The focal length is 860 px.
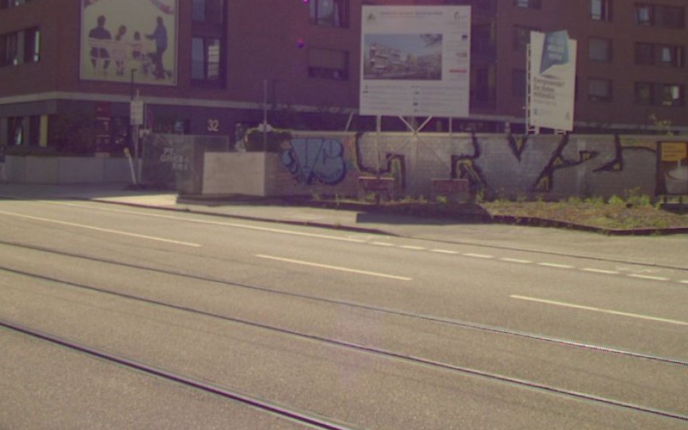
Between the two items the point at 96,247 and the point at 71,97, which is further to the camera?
the point at 71,97

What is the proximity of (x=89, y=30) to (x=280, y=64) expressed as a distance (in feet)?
35.4

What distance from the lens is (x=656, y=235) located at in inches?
679

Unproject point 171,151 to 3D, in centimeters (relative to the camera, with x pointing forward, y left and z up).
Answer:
(3204, 653, 233)

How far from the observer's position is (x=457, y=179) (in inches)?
973

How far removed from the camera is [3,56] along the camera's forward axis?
1674 inches

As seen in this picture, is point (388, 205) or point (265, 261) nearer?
point (265, 261)

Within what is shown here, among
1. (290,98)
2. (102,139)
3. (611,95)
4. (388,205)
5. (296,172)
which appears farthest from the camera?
(611,95)

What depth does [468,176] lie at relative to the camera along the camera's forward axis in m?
24.8

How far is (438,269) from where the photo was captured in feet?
39.4

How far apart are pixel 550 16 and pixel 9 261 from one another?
174 ft

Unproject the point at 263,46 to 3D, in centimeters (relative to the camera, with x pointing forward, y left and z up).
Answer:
(4452, 427, 868)

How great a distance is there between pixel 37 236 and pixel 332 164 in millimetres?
11675

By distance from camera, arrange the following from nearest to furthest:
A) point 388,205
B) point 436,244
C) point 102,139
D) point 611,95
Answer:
point 436,244, point 388,205, point 102,139, point 611,95

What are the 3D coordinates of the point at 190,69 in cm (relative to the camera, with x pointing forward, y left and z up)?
(4187, 769, 705)

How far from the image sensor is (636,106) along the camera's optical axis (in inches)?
2575

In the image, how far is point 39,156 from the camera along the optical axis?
37393mm

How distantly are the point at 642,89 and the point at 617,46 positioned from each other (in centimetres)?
507

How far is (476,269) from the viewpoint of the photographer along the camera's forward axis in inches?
476

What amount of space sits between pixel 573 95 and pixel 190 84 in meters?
18.2

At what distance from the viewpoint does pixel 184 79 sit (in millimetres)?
41704

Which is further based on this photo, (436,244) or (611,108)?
(611,108)

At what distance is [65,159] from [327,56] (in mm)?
16640
